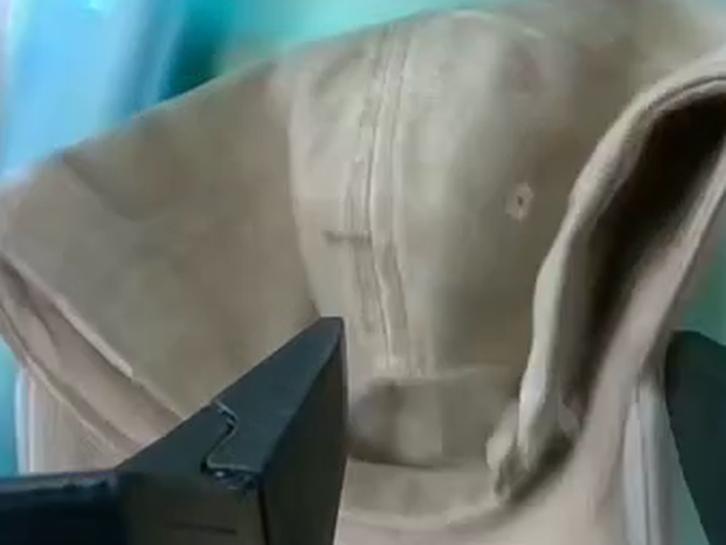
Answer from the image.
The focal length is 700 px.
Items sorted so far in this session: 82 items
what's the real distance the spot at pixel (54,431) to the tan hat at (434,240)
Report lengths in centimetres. About 9.1 centimetres
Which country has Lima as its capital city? Peru
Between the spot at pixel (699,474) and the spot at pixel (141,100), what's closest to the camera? The spot at pixel (699,474)
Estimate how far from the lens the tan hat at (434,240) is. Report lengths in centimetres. About 13.4 centimetres
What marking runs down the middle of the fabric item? A raised, stitched seam
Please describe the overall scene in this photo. A beige fabric item resembling a hat fills most of the view, with visible folds and stitching. Dark gripper jaws extend into the lower left and right of the frame. The background is blurred, with blue and teal tones.
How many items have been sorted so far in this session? A total of 82 items have been sorted so far in this session.
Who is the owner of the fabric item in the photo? The photo does not show who owns the fabric item, so this cannot be determined.
